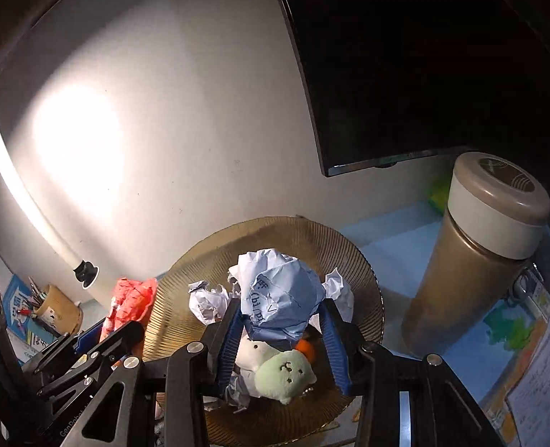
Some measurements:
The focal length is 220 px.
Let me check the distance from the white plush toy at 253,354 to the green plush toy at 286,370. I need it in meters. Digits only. 0.033
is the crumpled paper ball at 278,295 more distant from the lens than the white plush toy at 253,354 nope
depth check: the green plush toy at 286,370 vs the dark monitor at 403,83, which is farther green plush toy
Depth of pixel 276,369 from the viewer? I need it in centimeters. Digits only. 15.1
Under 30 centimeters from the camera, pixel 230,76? yep
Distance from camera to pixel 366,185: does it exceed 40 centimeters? nope
